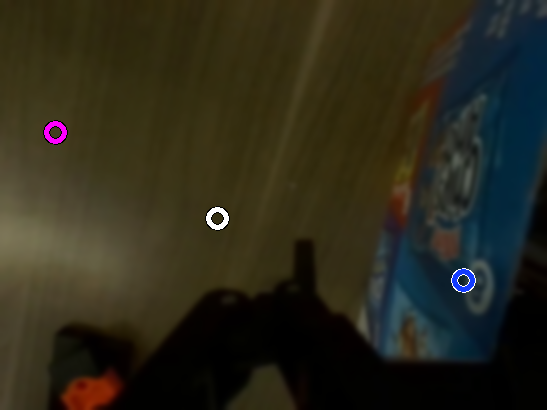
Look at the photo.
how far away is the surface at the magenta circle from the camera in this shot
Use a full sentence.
The depth of the surface at the magenta circle is 0.345 m.
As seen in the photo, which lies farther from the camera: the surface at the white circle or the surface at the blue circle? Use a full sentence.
Of the surface at the white circle and the surface at the blue circle, the one sitting further away is the surface at the white circle.
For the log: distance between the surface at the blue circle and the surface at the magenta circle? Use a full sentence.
The real-world distance between the surface at the blue circle and the surface at the magenta circle is approximately 0.329 m.
